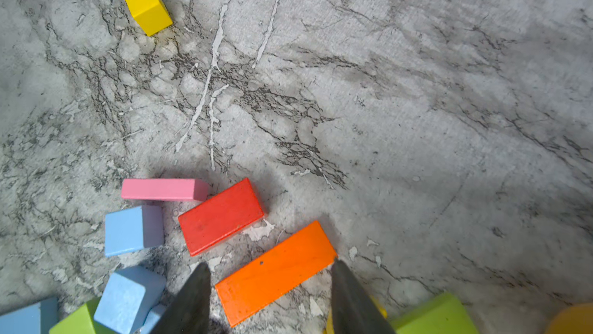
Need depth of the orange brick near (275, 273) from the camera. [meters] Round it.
Roughly 0.19 meters
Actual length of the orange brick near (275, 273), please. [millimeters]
Roughly 89 millimeters
